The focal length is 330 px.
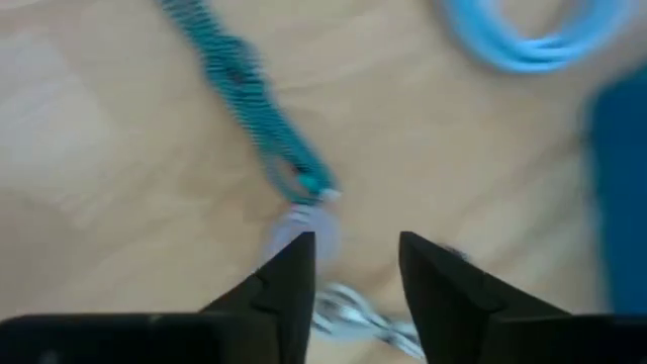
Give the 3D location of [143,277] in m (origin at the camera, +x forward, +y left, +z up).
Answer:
(0.172, 0.097, -0.049)

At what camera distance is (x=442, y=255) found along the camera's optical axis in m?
0.09

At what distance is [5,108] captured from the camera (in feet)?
0.46

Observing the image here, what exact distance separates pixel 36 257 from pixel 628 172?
0.37 metres

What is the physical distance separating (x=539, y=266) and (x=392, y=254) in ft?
0.46

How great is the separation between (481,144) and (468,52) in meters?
0.06

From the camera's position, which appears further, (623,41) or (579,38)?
(623,41)

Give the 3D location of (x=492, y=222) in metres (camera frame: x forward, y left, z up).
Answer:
(0.240, -0.123, -0.028)

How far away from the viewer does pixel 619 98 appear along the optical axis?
0.23m

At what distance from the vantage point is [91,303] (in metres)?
0.17

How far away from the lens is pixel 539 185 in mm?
245

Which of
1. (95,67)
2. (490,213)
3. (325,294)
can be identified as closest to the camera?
(95,67)

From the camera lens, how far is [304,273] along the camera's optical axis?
0.08m

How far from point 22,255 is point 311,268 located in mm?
154

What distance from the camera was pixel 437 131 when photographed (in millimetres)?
207

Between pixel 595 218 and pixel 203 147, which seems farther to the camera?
pixel 595 218

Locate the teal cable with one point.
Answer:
[253,106]

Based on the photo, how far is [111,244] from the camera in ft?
0.54
